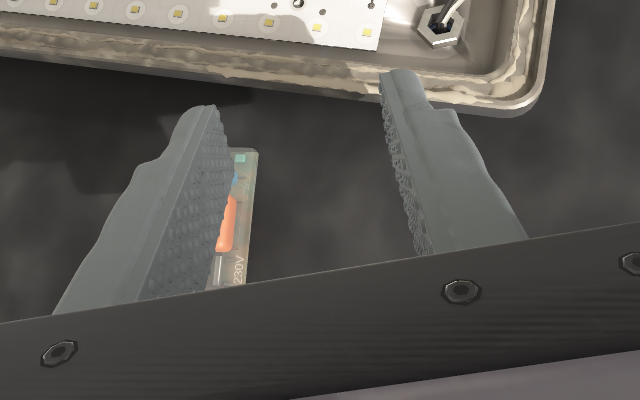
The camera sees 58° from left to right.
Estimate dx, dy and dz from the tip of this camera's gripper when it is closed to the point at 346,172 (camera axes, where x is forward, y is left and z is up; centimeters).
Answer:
(6.1, -1.6, -1.3)

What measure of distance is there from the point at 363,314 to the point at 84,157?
234 mm

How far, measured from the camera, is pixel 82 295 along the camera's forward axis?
4.01 inches

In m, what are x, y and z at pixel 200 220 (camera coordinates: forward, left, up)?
(0.143, 0.029, -0.005)

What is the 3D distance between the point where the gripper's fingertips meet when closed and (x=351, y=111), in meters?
0.071

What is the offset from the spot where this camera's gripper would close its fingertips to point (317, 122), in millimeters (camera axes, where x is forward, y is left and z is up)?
(69, -4, 10)

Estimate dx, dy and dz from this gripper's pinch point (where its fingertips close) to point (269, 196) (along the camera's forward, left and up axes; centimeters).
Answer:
(6.5, 1.6, -2.3)

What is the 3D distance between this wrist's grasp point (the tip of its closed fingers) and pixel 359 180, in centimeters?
6.5

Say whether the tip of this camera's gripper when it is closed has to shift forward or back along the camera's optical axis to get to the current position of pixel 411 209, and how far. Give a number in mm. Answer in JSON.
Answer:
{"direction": "back", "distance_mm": 56}

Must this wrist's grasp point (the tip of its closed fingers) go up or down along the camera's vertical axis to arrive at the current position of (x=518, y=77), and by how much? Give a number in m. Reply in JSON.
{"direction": "up", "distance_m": 0.019}

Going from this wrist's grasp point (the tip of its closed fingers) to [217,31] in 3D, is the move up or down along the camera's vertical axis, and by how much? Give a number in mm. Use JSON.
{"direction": "up", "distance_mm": 49}

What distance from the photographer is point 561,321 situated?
0.062 metres

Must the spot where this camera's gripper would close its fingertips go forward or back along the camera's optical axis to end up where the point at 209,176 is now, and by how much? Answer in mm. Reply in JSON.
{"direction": "back", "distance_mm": 28}

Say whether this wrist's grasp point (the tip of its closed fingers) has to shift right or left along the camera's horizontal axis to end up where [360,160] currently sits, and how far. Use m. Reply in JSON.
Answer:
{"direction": "right", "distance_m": 0.022}

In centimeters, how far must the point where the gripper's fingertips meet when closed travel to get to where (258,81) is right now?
4.9

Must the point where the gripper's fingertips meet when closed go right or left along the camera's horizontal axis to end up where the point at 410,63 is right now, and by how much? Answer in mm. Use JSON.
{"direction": "right", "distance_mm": 42}

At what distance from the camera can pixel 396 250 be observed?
23.3cm

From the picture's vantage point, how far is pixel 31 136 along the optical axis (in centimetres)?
27.8

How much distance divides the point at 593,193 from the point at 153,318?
0.197 meters
